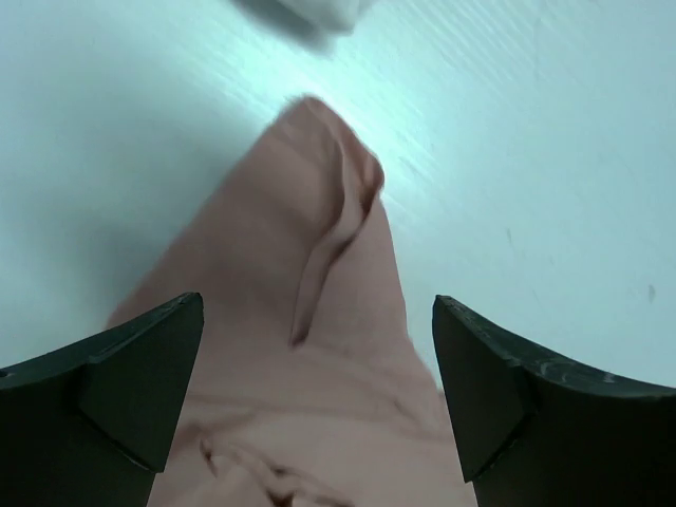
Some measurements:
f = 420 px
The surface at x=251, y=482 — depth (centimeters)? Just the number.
27

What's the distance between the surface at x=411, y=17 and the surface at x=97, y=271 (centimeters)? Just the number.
20

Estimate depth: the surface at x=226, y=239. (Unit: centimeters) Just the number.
22

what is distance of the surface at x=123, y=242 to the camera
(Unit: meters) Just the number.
0.21

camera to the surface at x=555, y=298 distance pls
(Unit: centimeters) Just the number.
27

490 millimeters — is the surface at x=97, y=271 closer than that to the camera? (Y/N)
Y

